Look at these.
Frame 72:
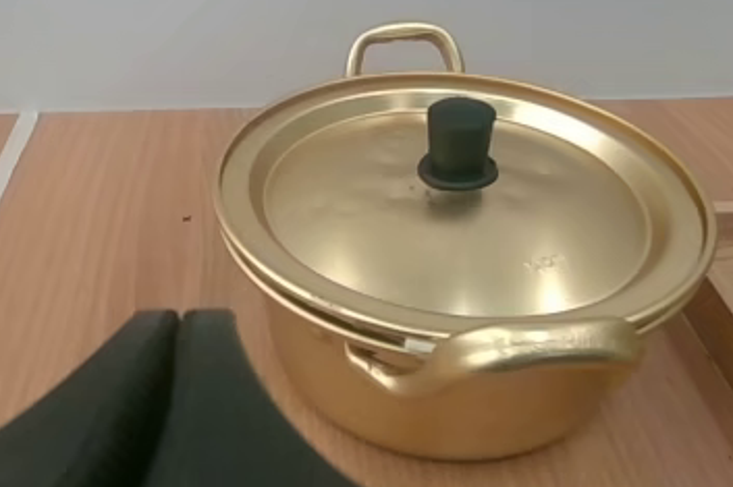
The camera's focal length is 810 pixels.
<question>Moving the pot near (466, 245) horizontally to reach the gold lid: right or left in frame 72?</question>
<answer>Right.</answer>
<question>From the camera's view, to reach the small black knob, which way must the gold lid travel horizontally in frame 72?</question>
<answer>Left.</answer>
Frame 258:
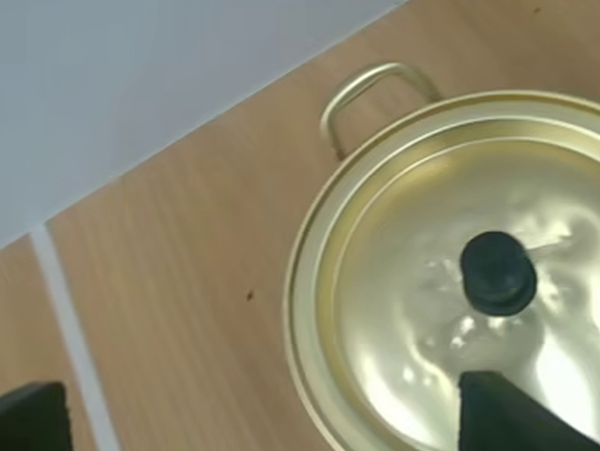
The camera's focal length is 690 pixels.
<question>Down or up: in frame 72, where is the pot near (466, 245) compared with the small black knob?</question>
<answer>Down.</answer>
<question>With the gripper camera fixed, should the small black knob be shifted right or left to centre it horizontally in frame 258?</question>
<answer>Left.</answer>
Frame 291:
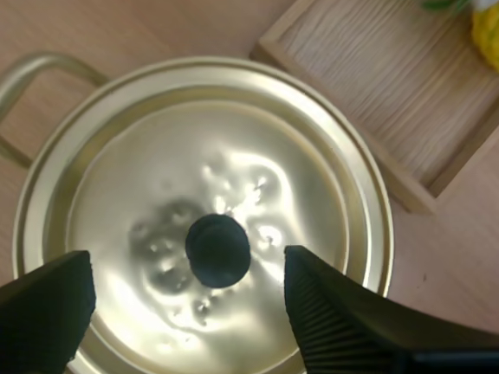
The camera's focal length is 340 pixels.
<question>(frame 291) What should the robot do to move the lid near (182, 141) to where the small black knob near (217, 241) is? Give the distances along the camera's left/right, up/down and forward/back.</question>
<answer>Right by 2 cm / down by 4 cm / back by 3 cm.</answer>
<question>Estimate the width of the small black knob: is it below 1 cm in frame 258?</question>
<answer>No.</answer>
